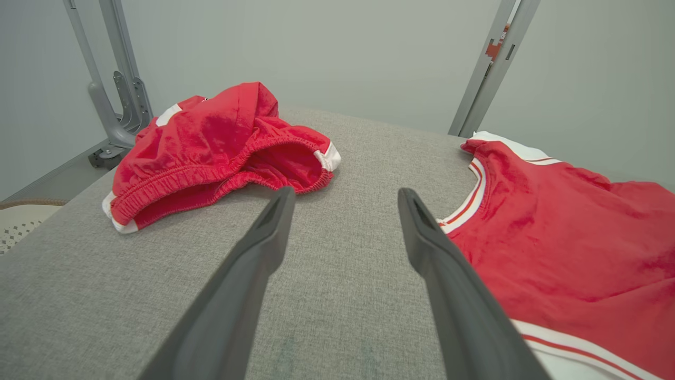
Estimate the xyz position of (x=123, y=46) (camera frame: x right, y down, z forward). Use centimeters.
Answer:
(-62.7, -39.8, 72.7)

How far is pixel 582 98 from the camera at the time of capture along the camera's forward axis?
0.630 metres

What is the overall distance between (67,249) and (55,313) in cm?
5.6

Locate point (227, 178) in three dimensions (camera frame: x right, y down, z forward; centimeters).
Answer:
(-10.0, -0.3, 23.5)

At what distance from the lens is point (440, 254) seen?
7.5cm

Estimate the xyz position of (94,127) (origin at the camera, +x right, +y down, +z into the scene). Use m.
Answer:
(-0.697, -0.156, 0.713)

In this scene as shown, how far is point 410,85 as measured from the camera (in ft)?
2.247

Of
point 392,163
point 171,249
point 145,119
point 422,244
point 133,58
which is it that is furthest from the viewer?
point 145,119

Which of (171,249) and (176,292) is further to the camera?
(171,249)

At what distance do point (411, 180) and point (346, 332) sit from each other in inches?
7.14

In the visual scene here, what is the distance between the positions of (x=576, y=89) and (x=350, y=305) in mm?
804

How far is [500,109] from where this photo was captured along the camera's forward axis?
683 millimetres

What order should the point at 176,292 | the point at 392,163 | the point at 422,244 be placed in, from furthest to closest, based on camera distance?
1. the point at 392,163
2. the point at 176,292
3. the point at 422,244

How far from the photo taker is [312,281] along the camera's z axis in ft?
0.621

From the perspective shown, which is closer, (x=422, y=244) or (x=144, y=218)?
(x=422, y=244)

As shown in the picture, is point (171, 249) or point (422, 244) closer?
point (422, 244)

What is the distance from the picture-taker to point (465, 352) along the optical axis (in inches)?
2.13

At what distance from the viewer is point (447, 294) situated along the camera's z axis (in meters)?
0.065

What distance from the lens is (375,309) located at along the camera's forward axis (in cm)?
18.0

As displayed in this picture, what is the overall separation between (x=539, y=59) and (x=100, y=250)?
86.0 cm

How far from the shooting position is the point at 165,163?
0.200 m

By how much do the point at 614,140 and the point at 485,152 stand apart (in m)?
0.680

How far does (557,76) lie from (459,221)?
0.635 meters
